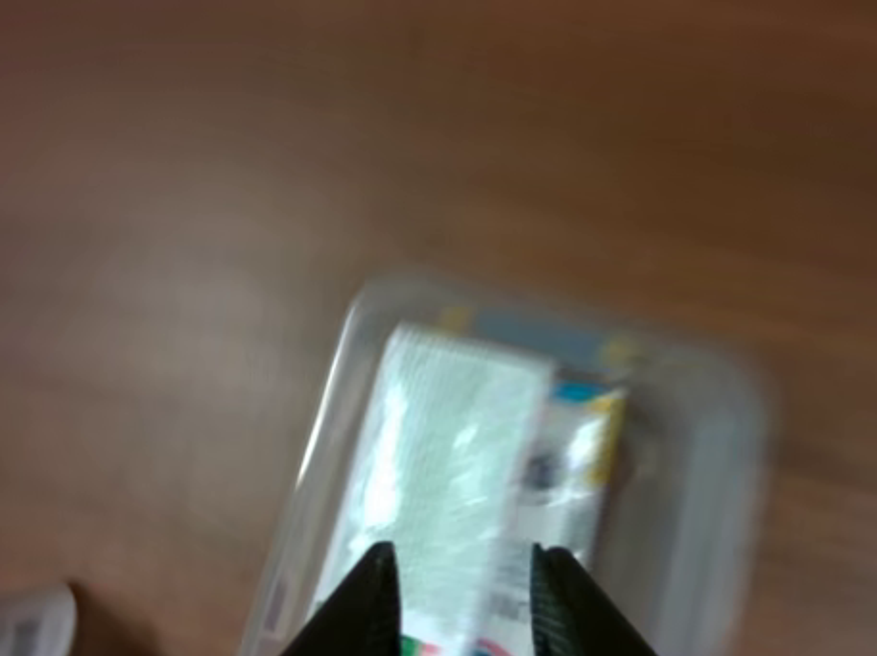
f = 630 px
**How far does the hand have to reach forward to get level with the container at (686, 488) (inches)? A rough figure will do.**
About 6 inches along the axis.

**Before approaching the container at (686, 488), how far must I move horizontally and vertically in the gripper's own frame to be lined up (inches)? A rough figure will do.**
It's 4 inches right and 4 inches down in the gripper's frame.

